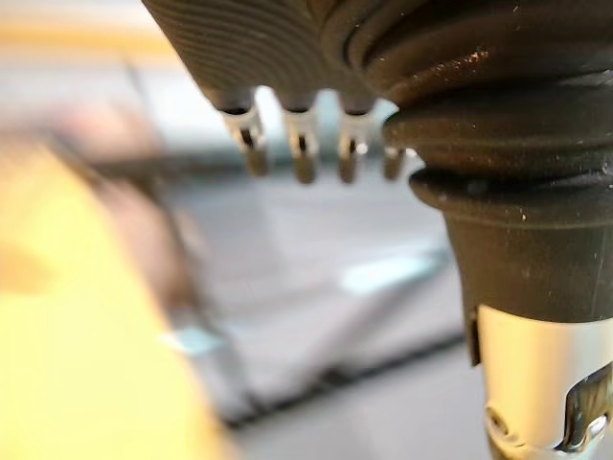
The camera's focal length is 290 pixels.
**Question:** Of the two, pixel (x=490, y=439) and pixel (x=443, y=163), which one is farther back?
**Answer:** pixel (x=490, y=439)

**Question:** How far is pixel (x=349, y=83) from where the picture was taken? In m, please.
**Answer:** 0.091

**Question:** Tell me the distance from the camera to pixel (x=543, y=350). In m, please.
**Answer:** 0.061

**Question:** What is the true 3D distance from pixel (x=443, y=163) to pixel (x=311, y=29)? In m, please.
**Answer:** 0.043

**Question:** what depth is pixel (x=556, y=332) at
In m, please.
**Answer:** 0.058

**Question:** Checking: how far is pixel (x=556, y=332) from pixel (x=490, y=439)? In m, please.
**Answer:** 0.048

**Question:** Compute the depth of pixel (x=286, y=70) in camera coordinates. In m, please.
**Answer:** 0.084

